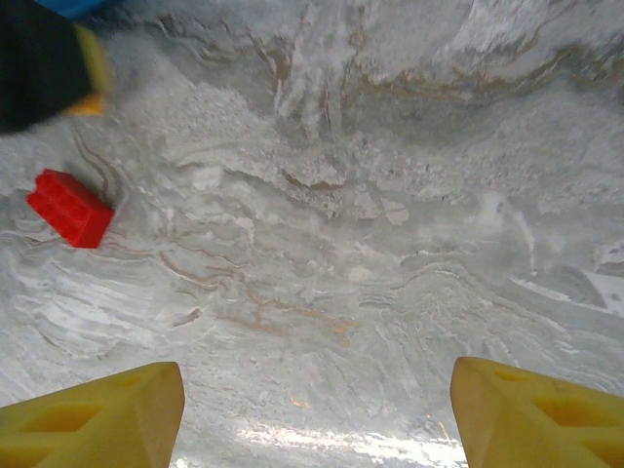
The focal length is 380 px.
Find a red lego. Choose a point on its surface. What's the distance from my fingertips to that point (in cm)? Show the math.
Where the fingertips would meet: at (317, 378), depth ≈ 9.3 cm
Red lego: at (61, 200), depth ≈ 27.1 cm
Ahead = object depth - fingertip depth = 27.1 - 9.3 = 17.8 cm
Right of the fingertips ≈ -18.2 cm
Down from the fingertips ≈ -6.0 cm
Distance = sqrt(ahead^2 + right^2 + down^2) = sqrt(17.8^2 + (-18.2)^2 + (-6.0)^2) = 26.2 cm
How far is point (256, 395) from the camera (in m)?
0.224
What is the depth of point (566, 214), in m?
0.172
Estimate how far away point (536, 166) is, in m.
0.178
